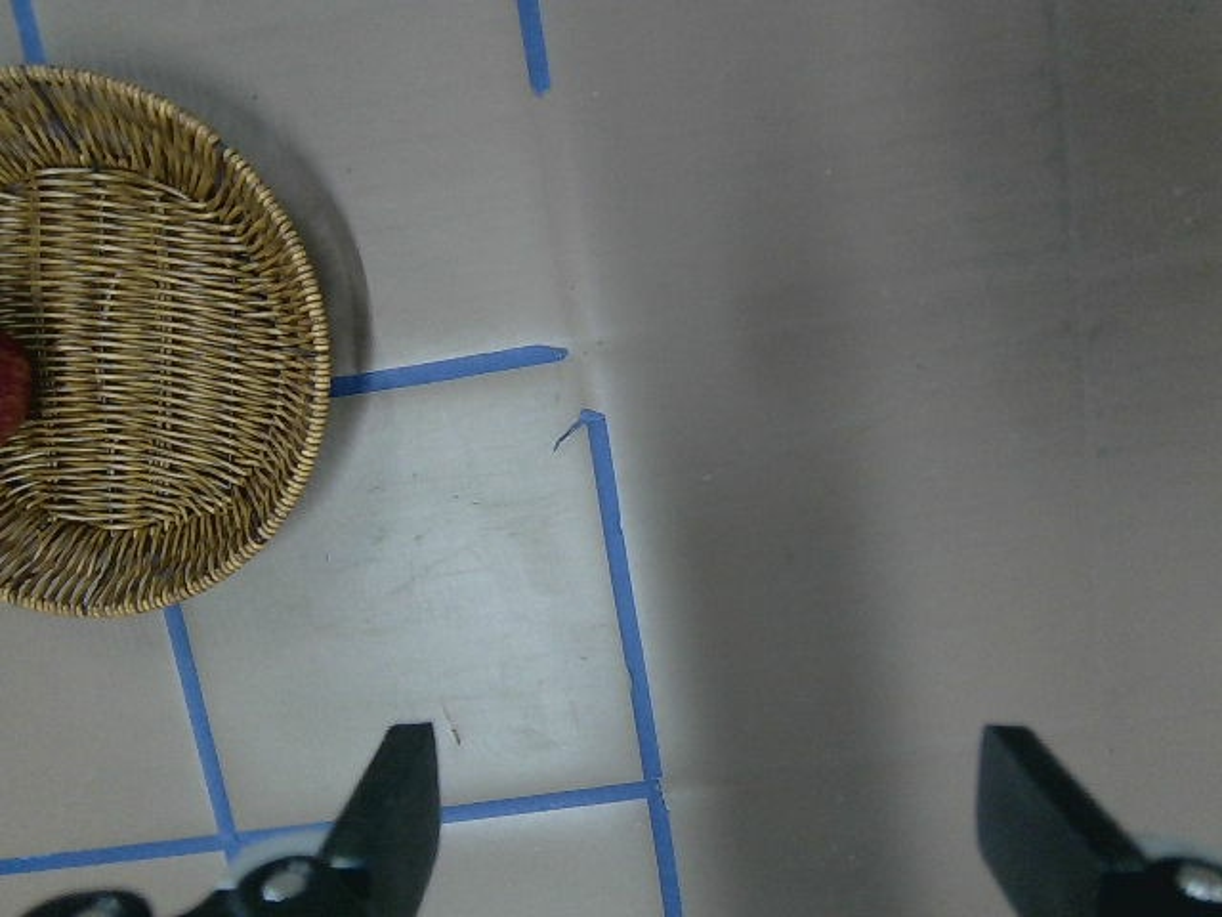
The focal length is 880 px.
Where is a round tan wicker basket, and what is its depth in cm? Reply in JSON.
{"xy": [163, 304], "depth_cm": 43.1}
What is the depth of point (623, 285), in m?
0.429
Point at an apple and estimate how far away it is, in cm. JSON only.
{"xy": [14, 363], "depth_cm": 41.1}
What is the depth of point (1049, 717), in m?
0.458
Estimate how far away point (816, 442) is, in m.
0.438
